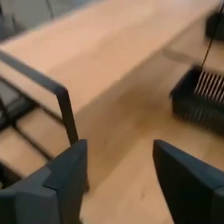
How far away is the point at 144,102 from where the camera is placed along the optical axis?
405mm

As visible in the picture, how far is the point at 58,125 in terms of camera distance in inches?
14.61

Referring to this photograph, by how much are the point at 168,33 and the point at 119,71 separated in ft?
0.36

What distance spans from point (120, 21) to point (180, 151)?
0.920 ft

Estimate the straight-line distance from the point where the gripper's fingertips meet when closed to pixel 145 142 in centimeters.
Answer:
23.6

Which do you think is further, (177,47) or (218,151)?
(177,47)

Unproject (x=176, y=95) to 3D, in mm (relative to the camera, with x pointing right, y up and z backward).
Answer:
(109, 28, -348)

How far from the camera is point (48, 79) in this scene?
164mm

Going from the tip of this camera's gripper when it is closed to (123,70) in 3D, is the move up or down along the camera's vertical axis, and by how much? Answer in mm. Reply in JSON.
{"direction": "up", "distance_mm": 66}

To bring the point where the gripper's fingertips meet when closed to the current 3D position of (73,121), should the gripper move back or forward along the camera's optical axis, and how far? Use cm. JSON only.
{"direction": "forward", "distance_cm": 6.4}

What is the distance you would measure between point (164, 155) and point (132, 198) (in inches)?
8.29

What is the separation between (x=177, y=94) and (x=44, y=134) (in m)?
0.25

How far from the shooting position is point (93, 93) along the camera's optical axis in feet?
0.66

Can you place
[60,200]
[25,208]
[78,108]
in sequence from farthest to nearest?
1. [78,108]
2. [60,200]
3. [25,208]

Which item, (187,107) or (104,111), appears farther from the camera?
(104,111)

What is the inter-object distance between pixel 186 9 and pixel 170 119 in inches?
7.37

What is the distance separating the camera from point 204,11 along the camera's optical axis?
1.112 feet

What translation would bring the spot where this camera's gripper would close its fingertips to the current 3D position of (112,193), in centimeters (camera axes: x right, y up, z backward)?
(-0.4, -9.5, -17.1)

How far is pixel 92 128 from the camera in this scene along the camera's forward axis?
0.36 metres

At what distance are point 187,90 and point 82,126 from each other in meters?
0.21

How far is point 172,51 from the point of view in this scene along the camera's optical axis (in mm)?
532

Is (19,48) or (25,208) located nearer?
(25,208)

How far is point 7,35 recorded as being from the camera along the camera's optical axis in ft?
8.75

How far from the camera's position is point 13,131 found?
1.206 feet

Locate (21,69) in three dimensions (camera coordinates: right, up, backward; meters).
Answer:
(-0.083, 0.039, -0.180)

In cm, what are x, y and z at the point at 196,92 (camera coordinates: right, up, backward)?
(17.1, 3.9, -41.7)

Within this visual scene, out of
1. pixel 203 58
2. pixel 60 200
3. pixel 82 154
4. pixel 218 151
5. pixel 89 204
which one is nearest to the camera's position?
pixel 60 200
